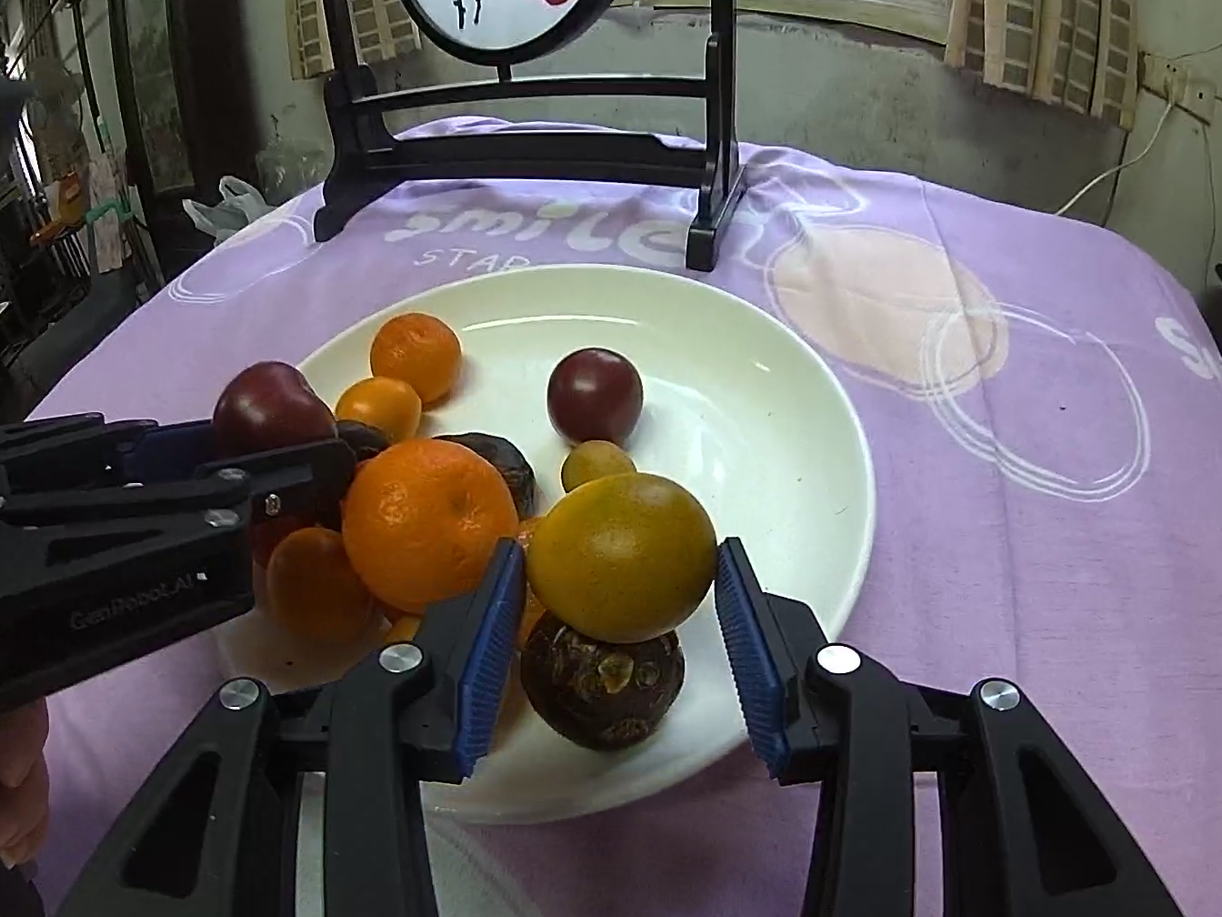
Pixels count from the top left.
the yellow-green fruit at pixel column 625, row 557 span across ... 3.6 cm
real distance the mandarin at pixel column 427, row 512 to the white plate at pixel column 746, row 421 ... 14.3 cm
